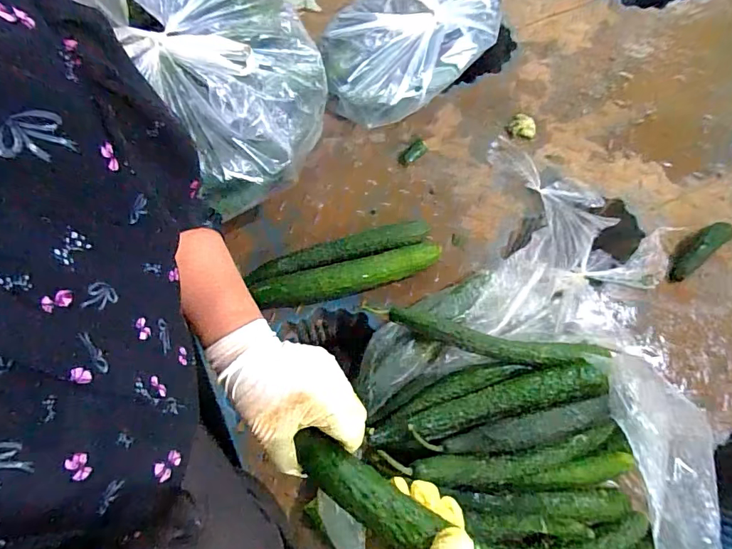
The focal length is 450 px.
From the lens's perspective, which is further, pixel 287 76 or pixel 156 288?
pixel 287 76

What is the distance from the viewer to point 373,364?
60.7 cm

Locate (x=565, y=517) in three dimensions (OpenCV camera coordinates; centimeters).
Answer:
(23.5, 28.8, 54.3)

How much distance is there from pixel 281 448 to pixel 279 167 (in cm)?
34.6

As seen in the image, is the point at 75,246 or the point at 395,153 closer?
the point at 75,246

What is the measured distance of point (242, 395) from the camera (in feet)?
1.114

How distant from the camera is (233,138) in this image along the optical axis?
0.522 m

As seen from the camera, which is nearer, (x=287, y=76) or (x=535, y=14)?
(x=287, y=76)

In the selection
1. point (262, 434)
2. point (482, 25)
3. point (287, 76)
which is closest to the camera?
point (262, 434)

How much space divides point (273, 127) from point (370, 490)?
425 mm

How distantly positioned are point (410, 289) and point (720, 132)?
607 millimetres

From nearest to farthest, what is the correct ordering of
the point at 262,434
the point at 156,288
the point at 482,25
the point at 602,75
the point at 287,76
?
the point at 156,288 → the point at 262,434 → the point at 287,76 → the point at 482,25 → the point at 602,75

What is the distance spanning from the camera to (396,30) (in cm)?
69.5

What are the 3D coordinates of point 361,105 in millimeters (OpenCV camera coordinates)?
(-7, -264, 705)

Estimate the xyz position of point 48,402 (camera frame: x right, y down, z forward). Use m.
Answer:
(-0.138, 0.055, 0.190)

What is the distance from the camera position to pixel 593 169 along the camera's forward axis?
775mm

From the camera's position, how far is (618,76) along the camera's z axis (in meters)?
0.831

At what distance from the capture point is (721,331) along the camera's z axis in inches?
27.99

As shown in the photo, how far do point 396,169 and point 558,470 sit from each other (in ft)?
1.620

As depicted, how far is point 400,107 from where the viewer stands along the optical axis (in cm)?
72.3

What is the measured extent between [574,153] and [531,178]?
0.097 m

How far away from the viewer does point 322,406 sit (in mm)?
333

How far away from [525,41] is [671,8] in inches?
12.02
